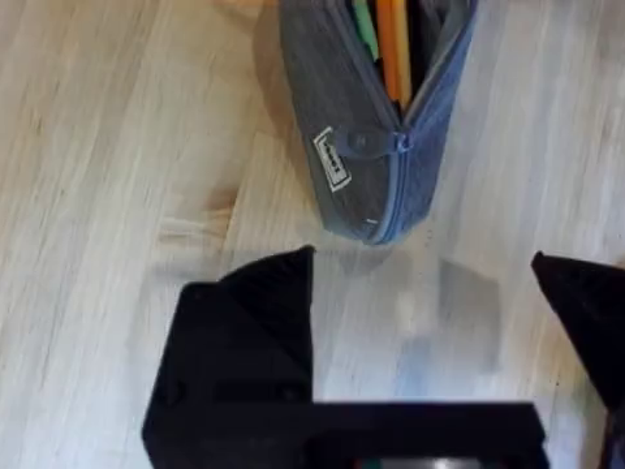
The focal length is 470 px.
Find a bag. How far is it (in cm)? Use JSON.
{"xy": [374, 150], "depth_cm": 26.1}
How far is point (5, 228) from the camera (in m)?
0.33
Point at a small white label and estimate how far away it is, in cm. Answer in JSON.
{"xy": [339, 176], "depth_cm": 29.7}
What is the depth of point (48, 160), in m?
0.34
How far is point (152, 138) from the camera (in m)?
0.34
